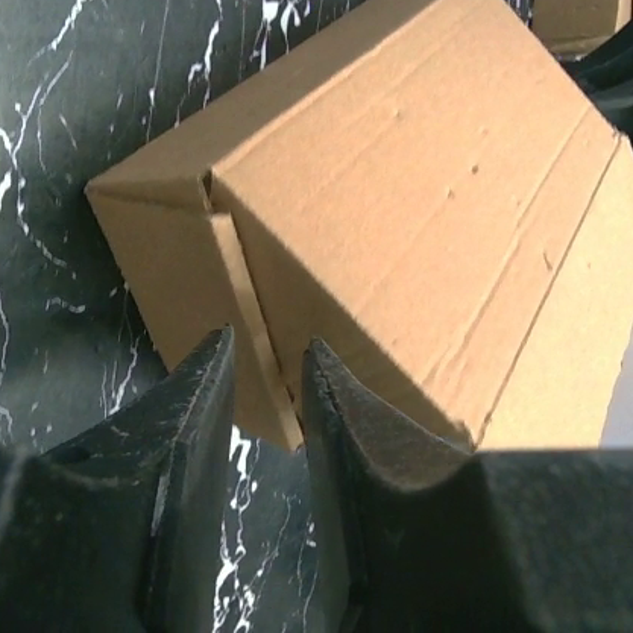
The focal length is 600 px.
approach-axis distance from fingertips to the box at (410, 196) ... 1.7 in
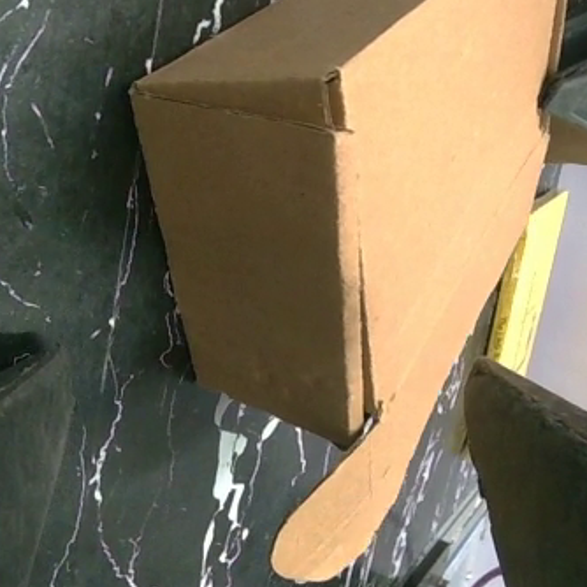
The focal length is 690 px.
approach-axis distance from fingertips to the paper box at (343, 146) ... 0.7 in
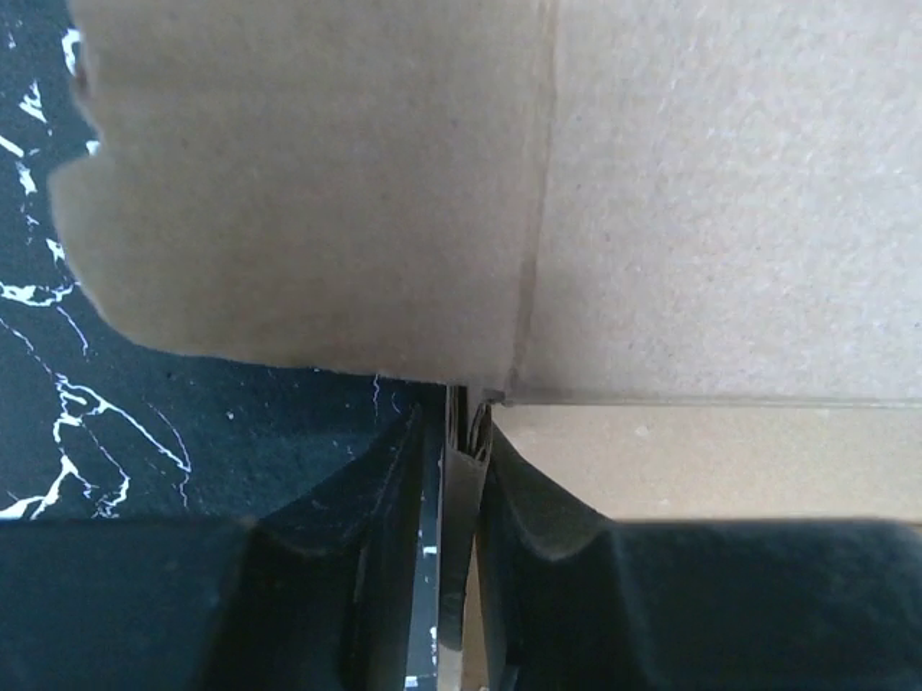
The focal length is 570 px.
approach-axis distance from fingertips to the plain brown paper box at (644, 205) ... 0.6 in
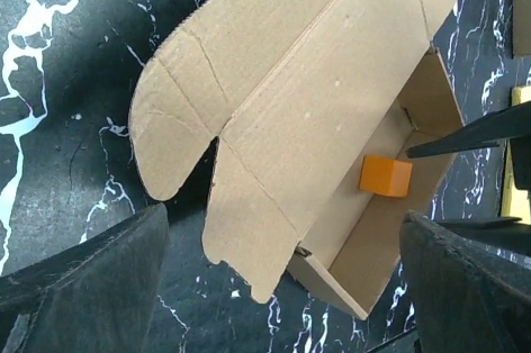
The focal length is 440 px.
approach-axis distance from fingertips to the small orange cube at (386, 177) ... 5.2 in
